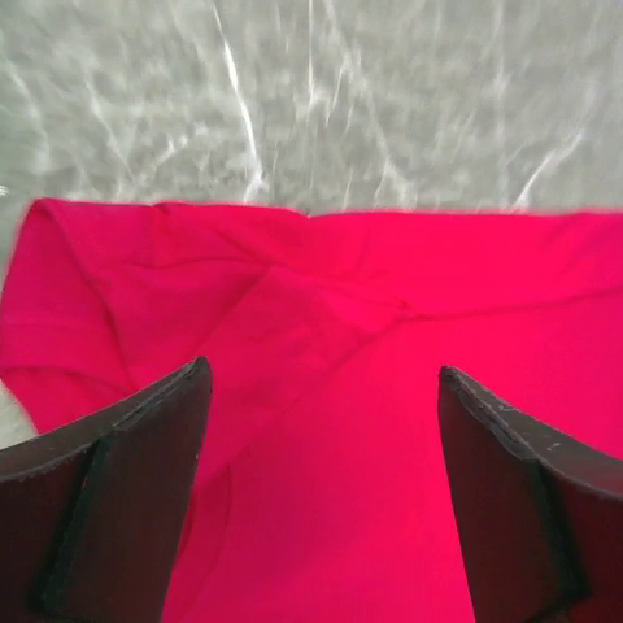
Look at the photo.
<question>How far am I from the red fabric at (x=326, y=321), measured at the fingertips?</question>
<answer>182 mm</answer>
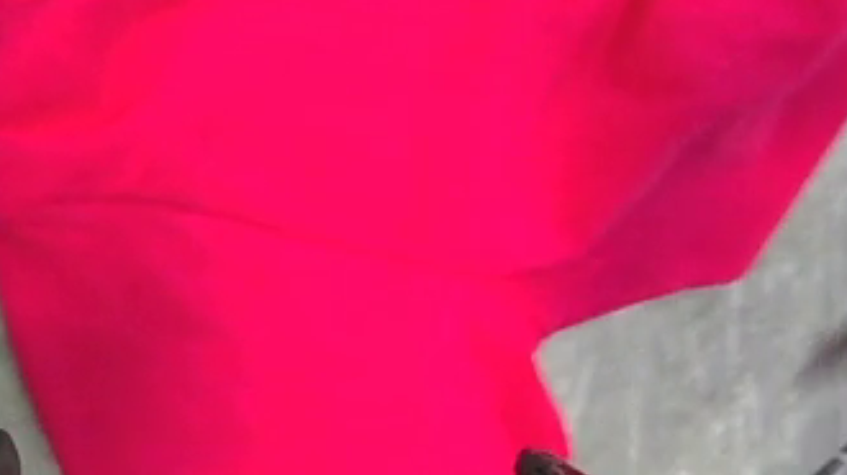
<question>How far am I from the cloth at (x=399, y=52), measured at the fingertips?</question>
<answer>203 mm</answer>
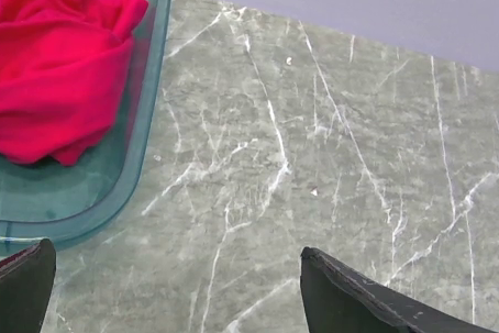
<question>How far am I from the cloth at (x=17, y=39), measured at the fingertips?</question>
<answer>264 mm</answer>
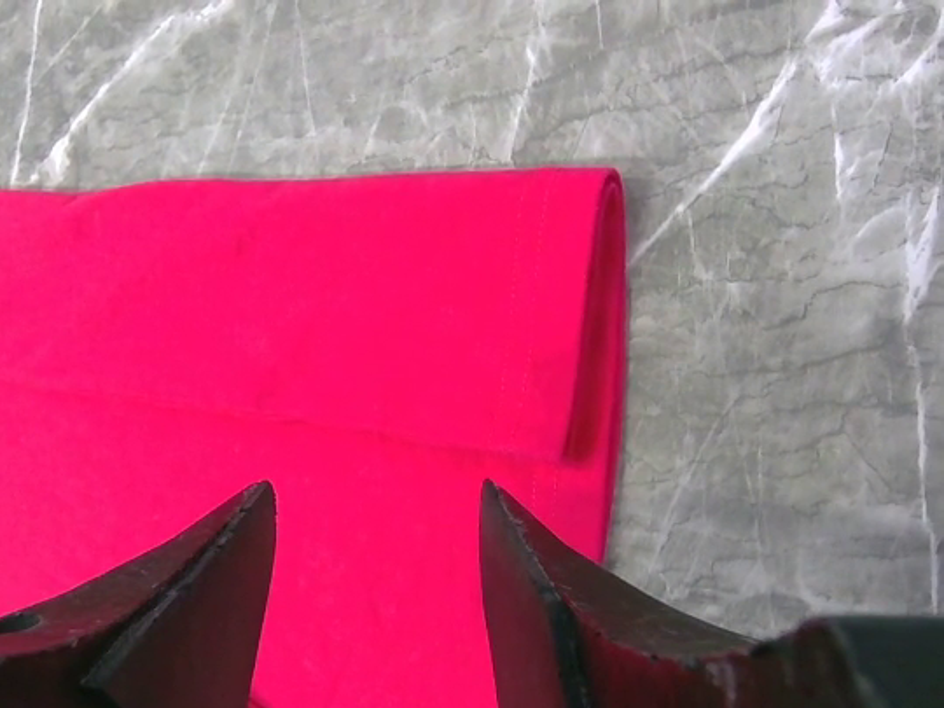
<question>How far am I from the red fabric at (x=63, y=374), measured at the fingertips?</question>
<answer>199 mm</answer>
